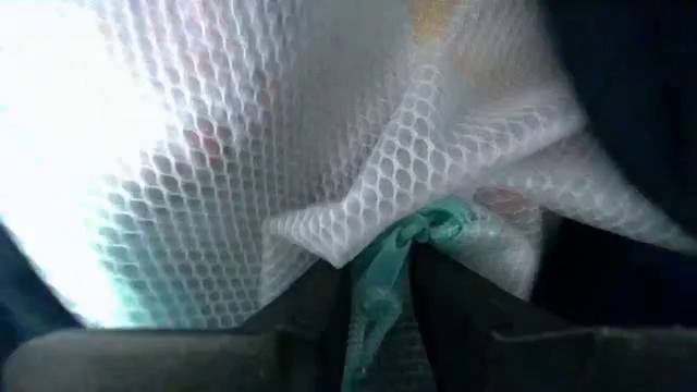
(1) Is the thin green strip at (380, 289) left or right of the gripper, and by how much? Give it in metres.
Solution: Left by 0.002 metres
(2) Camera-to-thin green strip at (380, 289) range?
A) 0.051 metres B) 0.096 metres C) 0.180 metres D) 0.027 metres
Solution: B
